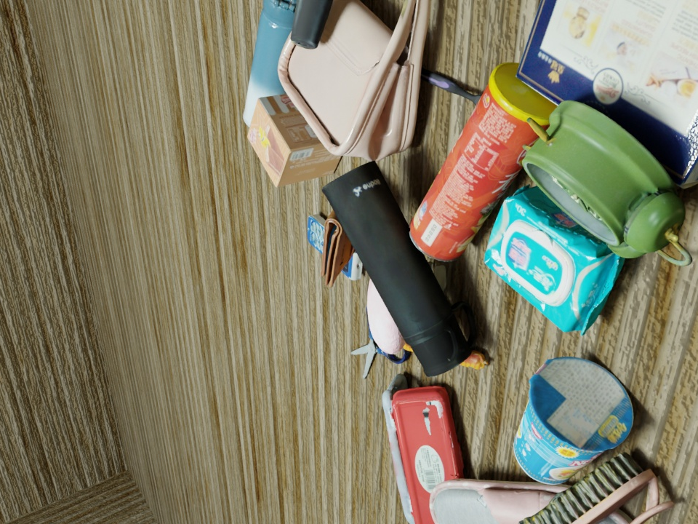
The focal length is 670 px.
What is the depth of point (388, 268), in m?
0.722
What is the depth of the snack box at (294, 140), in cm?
90.1
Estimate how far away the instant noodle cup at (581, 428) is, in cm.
65.2
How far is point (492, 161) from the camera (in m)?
0.621
